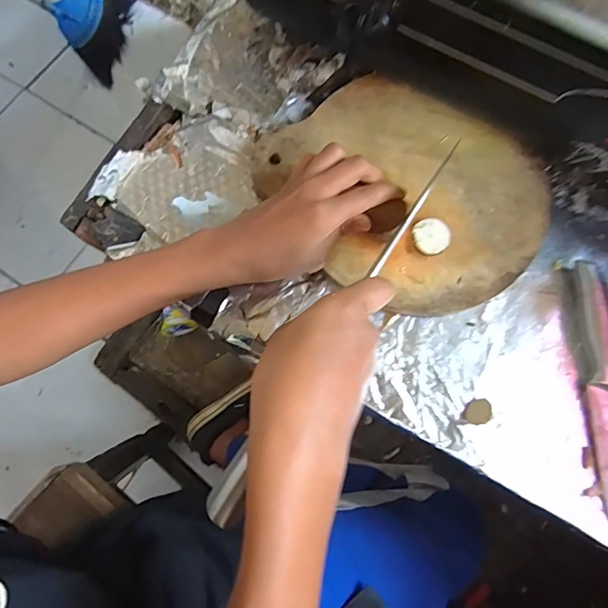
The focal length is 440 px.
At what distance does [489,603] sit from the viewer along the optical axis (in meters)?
0.851

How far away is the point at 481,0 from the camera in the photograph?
1.003 ft

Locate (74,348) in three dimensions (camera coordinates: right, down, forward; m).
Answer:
(-0.183, 0.036, 0.349)

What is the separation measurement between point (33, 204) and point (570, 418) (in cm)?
112.7

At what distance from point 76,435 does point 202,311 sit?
70.2 cm

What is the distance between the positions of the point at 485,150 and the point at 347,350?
26.8 centimetres

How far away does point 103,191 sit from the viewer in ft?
1.361

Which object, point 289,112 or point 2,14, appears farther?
point 2,14

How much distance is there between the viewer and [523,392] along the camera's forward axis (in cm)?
37.9

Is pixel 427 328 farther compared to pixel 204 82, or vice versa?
pixel 204 82

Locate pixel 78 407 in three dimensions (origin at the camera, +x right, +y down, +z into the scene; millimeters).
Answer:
(-476, 218, 927)

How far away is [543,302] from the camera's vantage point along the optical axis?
1.312ft

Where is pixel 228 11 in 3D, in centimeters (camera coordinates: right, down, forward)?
(-7.7, -29.8, 44.8)

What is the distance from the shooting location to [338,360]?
0.251 m

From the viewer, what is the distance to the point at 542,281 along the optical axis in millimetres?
403

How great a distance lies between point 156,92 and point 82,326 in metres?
0.241

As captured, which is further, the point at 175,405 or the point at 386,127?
the point at 175,405

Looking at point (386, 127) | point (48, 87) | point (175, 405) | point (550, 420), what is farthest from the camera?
point (48, 87)

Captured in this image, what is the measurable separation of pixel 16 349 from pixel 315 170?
26.3 centimetres

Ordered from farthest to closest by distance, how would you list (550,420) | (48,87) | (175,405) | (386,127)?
(48,87)
(175,405)
(386,127)
(550,420)

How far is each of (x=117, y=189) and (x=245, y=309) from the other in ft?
0.548

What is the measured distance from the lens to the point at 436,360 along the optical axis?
385 millimetres

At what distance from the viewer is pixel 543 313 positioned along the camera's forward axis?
1.305 ft
